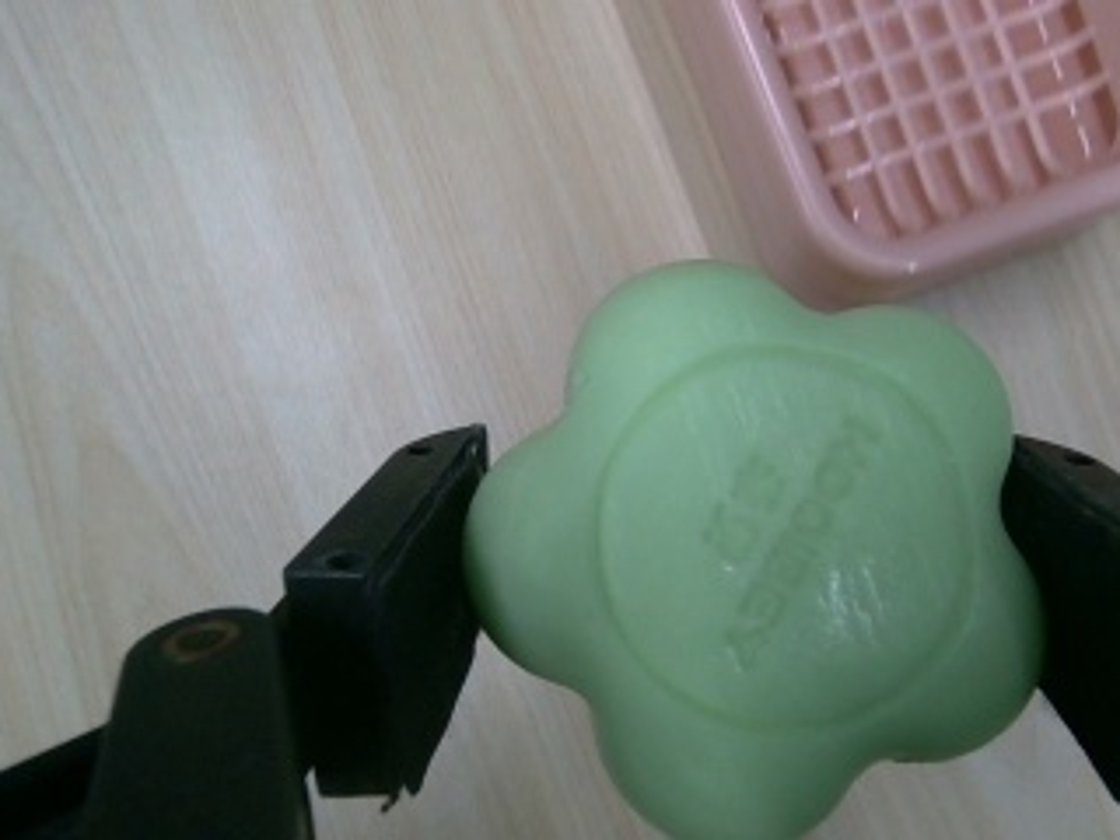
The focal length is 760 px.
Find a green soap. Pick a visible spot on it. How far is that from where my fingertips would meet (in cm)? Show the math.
Where the fingertips would meet: at (720, 463), depth ≈ 11.2 cm
Green soap: at (747, 568), depth ≈ 7.2 cm
Forward = object depth - fingertip depth = 7.2 - 11.2 = -4.0 cm
Right of the fingertips ≈ -0.1 cm
Down from the fingertips ≈ 0.8 cm
Distance = sqrt(forward^2 + right^2 + down^2) = sqrt((-4.0)^2 + (-0.1)^2 + 0.8^2) = 4.1 cm
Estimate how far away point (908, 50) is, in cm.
16.0
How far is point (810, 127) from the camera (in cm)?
16.0
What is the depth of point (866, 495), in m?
0.073
